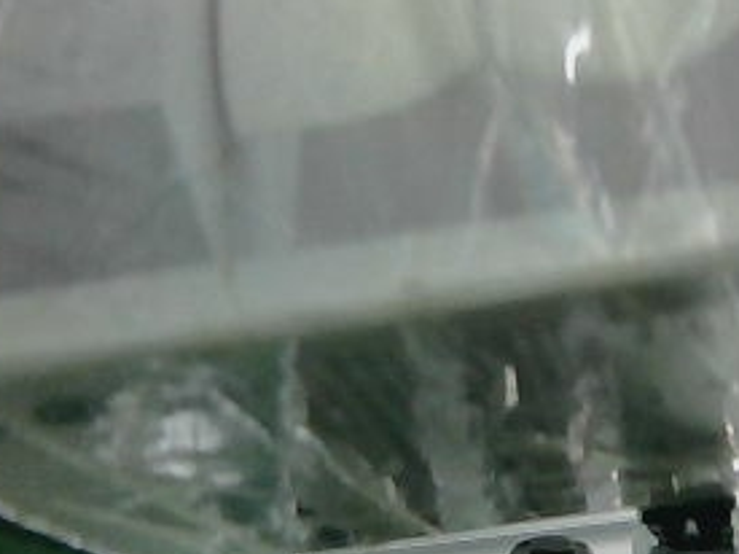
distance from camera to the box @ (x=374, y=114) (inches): 4.3
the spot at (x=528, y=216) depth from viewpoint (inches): 4.0
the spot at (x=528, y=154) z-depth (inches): 4.1
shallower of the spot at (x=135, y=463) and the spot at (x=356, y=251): spot at (x=356, y=251)
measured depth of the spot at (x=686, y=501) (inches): 7.1
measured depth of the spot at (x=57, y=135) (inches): 4.6
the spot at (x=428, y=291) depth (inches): 4.1
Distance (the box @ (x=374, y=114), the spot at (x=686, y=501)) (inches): 3.8
